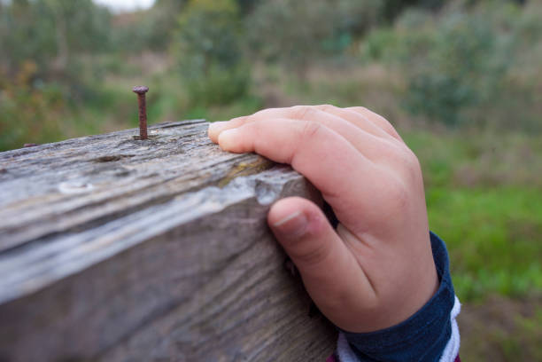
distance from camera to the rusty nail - 5.9 in
